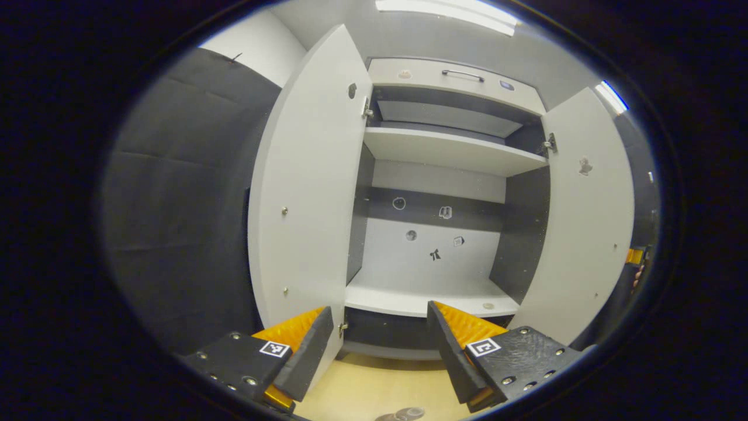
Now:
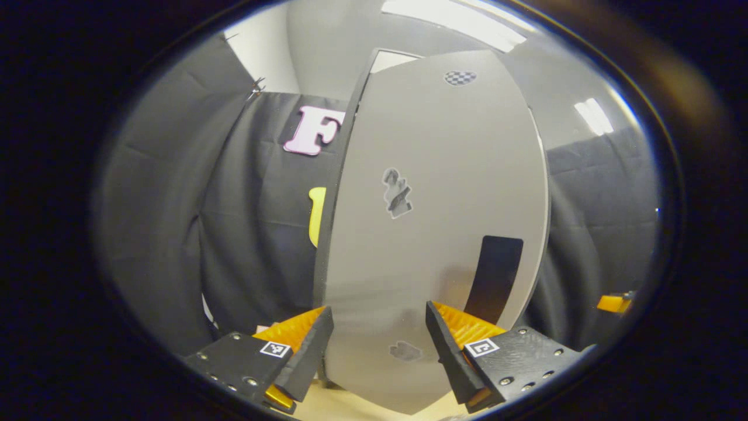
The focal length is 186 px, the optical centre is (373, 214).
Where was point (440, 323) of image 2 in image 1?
on the gripper
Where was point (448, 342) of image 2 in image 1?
on the gripper
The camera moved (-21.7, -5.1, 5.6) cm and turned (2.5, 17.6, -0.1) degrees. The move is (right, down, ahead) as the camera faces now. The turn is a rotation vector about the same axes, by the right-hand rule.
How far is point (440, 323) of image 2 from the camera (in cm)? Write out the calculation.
Same point in image 1: it moves with the camera, so can't triangulate
Estimated depth ≈ 9.2 cm
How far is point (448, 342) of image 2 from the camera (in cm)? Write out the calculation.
Same point in image 1: it moves with the camera, so can't triangulate
Estimated depth ≈ 7.0 cm
